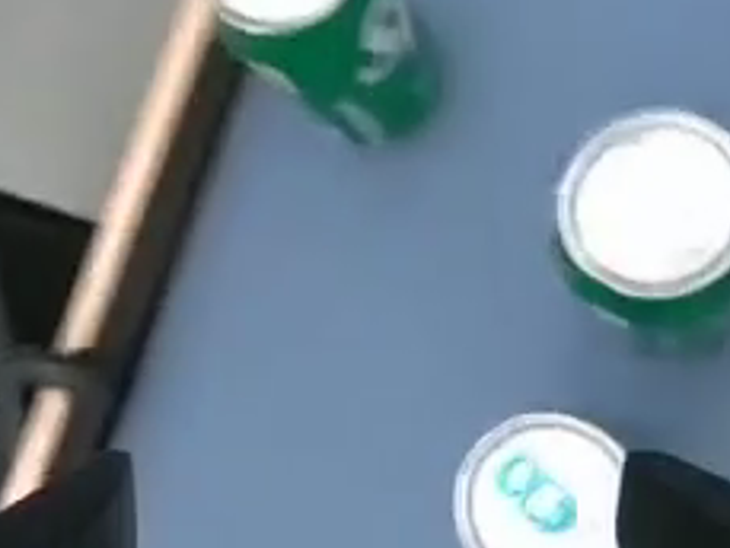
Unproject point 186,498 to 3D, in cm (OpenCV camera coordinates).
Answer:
(-8.2, 10.3, 46.3)

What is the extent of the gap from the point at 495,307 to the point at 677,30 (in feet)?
0.450

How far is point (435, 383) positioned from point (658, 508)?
348 millimetres

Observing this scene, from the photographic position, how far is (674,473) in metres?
0.100

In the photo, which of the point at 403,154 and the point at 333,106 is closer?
the point at 333,106

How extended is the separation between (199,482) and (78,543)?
392 millimetres

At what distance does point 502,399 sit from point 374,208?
0.102 meters

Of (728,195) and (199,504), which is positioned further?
(199,504)

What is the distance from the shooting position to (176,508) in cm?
46.3

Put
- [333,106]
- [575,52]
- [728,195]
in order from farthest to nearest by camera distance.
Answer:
[575,52], [333,106], [728,195]

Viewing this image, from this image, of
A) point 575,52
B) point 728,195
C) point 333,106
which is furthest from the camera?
point 575,52

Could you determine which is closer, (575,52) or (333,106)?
(333,106)

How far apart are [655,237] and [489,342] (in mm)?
144

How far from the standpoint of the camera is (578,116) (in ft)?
1.476

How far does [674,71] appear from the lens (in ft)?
1.450

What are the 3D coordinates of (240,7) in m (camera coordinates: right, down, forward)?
(-0.043, -0.089, 0.349)

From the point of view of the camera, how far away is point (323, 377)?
0.457 metres

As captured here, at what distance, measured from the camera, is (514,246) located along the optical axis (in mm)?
447

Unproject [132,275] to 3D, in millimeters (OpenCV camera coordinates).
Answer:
(-109, 1, 476)

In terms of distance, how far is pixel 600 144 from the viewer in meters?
0.316

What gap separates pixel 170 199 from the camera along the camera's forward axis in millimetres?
472

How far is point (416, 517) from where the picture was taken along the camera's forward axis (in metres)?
0.435

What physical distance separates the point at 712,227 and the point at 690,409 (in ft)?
0.441
